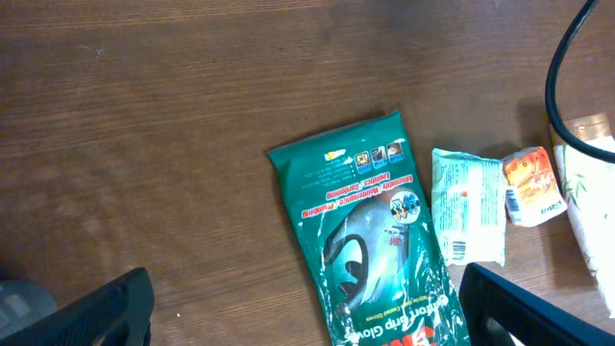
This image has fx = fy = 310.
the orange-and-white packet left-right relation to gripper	right
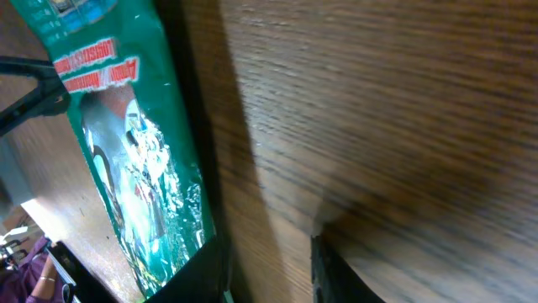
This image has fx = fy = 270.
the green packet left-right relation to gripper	left
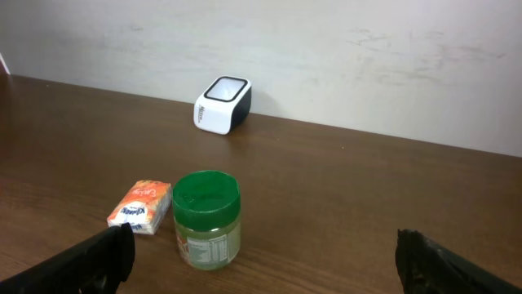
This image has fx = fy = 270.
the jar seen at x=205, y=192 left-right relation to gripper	left
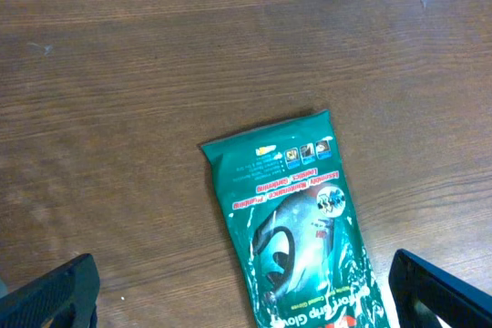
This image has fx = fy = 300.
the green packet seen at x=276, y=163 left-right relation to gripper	right
